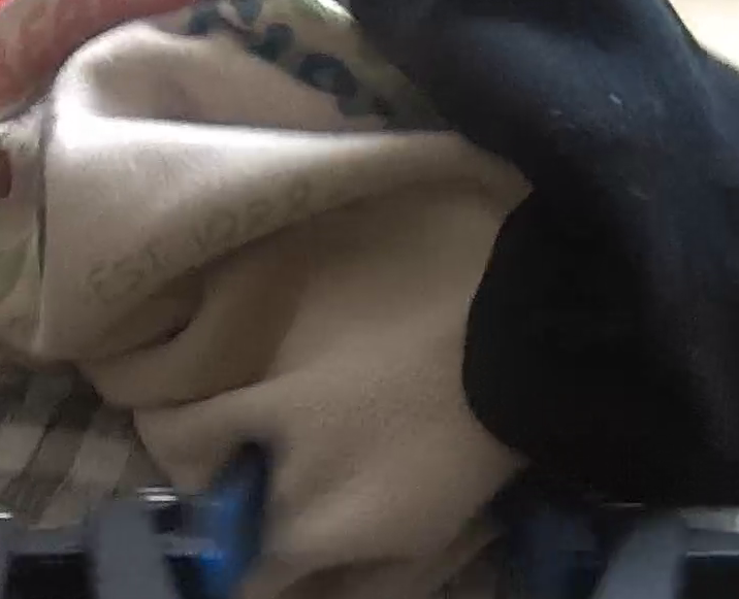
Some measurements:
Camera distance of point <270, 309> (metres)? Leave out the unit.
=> 0.14
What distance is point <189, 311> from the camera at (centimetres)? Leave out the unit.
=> 15
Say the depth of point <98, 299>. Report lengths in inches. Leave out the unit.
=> 6
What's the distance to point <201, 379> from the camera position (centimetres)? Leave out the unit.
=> 15
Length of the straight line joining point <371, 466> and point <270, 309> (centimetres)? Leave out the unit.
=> 4
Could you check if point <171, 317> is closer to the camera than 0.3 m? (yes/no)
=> yes
